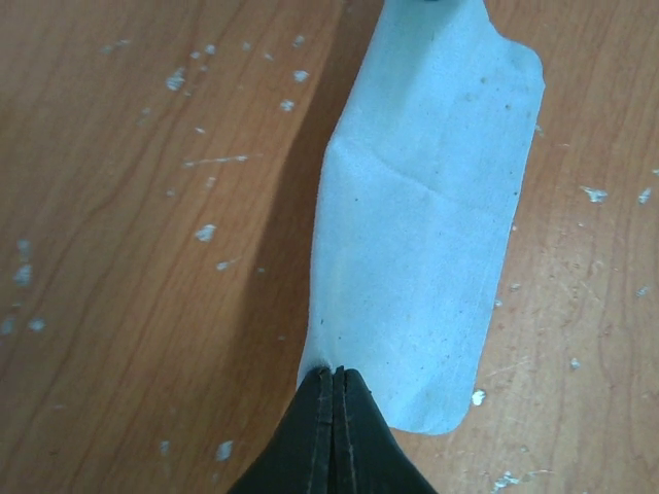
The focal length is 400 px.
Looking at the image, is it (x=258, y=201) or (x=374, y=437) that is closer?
(x=374, y=437)

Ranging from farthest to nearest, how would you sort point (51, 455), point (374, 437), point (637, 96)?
1. point (637, 96)
2. point (51, 455)
3. point (374, 437)

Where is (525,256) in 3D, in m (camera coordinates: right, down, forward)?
(0.067, 0.003, 0.134)

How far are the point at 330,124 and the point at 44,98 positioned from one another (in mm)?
99

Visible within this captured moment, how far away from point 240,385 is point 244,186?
0.210ft

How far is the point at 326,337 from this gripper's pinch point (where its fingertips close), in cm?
2.3

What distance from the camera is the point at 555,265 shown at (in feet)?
0.438

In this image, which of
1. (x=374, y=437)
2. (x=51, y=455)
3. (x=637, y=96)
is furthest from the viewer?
(x=637, y=96)

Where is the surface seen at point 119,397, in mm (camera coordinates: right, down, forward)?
(-63, 46, 123)

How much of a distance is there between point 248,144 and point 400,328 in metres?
0.079

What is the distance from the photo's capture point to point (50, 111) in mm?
137

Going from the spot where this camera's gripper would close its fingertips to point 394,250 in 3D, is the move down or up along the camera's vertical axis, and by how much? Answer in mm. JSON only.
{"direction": "up", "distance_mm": 34}

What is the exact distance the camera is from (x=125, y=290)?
12.8 centimetres

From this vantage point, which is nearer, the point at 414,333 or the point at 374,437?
the point at 374,437

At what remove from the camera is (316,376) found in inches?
3.43

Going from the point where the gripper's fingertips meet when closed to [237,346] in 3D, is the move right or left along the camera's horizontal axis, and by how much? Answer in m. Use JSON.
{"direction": "left", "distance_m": 0.029}

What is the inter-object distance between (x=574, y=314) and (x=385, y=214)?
0.070 meters

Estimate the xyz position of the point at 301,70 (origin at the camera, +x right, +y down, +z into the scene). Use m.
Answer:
(-0.009, -0.063, 0.142)

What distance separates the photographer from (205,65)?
142 millimetres

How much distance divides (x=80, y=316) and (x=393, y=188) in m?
0.107

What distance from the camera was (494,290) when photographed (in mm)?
131

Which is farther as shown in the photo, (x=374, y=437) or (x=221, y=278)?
(x=221, y=278)

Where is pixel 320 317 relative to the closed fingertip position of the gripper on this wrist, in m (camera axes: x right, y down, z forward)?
(-0.003, -0.015, 0.023)

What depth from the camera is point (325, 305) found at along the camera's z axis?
0.120 metres

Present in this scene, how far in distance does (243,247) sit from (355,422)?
0.254 feet

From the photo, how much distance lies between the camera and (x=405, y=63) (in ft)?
0.432

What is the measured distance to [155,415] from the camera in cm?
12.2
